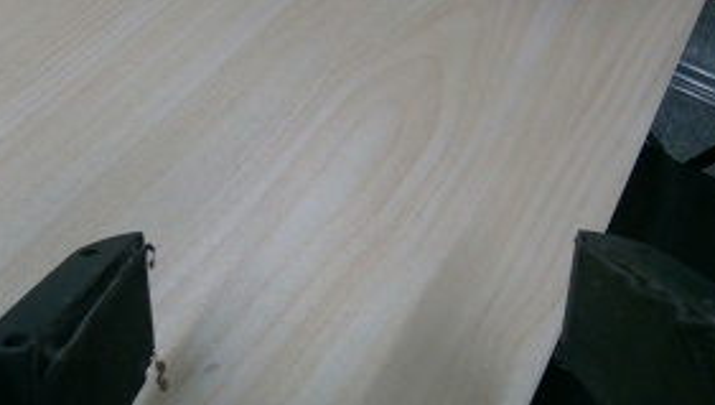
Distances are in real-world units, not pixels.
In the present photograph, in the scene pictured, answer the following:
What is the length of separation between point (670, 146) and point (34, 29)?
1146mm

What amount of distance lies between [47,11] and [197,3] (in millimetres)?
43

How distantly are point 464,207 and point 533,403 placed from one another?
46 mm

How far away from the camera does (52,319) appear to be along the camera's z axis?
60 mm

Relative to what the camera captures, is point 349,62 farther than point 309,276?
Yes

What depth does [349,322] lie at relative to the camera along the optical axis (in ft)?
0.374

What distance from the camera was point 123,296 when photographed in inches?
2.99

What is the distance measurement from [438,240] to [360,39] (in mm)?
68

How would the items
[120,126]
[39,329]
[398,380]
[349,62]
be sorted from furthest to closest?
[349,62], [120,126], [398,380], [39,329]

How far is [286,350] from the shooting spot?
109 mm

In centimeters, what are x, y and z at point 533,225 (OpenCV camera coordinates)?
(4.2, 0.6, 13.5)

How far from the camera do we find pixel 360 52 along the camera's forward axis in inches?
6.30

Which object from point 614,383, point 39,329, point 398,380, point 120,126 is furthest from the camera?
point 120,126

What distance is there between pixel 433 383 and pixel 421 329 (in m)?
0.011

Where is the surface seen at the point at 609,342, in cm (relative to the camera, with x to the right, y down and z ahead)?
(3.7, 2.1, 8.3)

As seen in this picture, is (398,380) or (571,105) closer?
(398,380)

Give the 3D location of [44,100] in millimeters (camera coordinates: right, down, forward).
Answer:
(-79, -26, 133)

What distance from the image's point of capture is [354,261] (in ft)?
0.402

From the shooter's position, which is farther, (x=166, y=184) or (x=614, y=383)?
(x=166, y=184)

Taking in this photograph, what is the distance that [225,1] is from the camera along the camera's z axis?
0.164 metres

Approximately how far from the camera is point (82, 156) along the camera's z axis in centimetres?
12.5

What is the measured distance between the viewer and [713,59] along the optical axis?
1.211 meters
